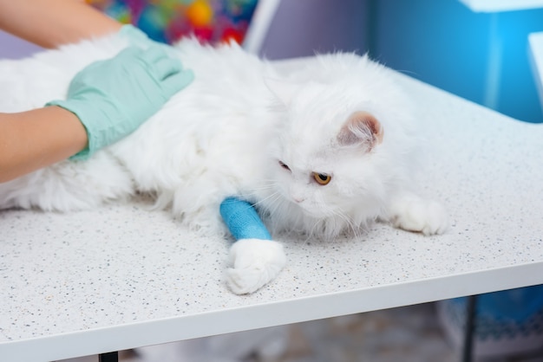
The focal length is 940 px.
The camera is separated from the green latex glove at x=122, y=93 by 105.8 centimeters.
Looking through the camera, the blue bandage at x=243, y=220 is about 98.5 centimeters away.
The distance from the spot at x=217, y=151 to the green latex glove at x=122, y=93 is 12.6 centimeters.
